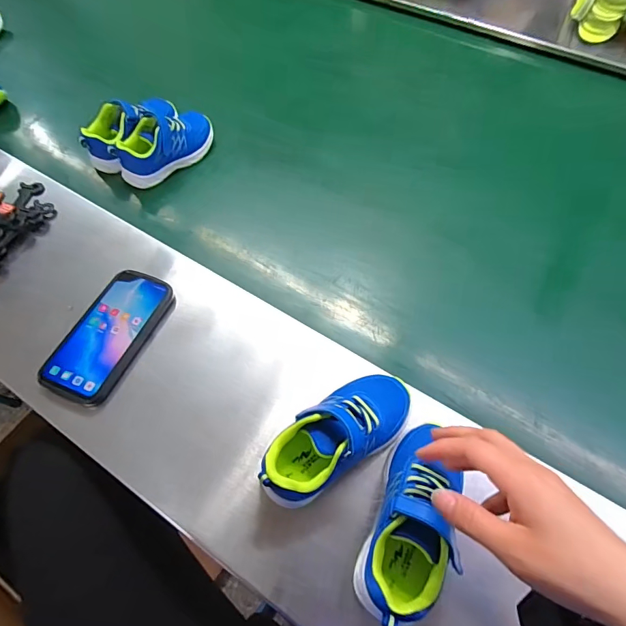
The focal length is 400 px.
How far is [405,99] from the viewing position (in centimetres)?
71.3

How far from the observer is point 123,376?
0.443 metres

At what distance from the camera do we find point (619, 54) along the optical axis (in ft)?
2.559

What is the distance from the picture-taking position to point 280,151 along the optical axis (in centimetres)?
67.8

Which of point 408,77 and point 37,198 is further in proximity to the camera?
point 408,77

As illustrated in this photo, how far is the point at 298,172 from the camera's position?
2.139 ft

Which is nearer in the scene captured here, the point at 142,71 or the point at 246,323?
the point at 246,323

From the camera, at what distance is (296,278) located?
537 mm

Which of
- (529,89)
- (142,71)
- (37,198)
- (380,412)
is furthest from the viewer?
(142,71)

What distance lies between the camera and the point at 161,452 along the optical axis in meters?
0.406

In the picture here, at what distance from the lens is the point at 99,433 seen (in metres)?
0.411

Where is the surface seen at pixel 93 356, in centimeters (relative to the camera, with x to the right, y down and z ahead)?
(-24.1, 4.8, 43.9)

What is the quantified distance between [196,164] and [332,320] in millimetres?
362

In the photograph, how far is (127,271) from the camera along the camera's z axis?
0.498 m

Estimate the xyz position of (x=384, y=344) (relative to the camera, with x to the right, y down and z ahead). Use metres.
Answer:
(0.087, 0.039, 0.491)

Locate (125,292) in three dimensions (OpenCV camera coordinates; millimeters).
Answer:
(-226, -24, 481)

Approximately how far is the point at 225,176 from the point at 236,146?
7.0 cm

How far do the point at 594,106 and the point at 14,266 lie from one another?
39.06 inches

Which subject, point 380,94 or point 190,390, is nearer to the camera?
point 190,390

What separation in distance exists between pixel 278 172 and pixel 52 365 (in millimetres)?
425

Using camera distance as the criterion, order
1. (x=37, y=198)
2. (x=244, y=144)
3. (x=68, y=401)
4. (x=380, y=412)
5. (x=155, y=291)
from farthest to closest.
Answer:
(x=244, y=144) > (x=37, y=198) > (x=155, y=291) > (x=68, y=401) > (x=380, y=412)

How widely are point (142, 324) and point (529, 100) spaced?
778mm

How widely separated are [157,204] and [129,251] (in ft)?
0.486
